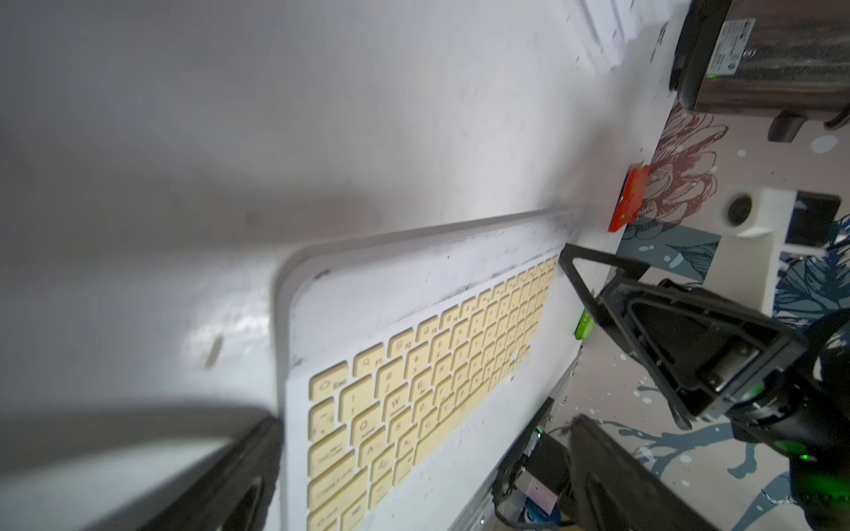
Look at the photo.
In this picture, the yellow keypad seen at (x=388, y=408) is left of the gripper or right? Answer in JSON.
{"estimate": "left"}
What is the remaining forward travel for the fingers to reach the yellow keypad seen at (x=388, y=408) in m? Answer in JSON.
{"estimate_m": 0.026}
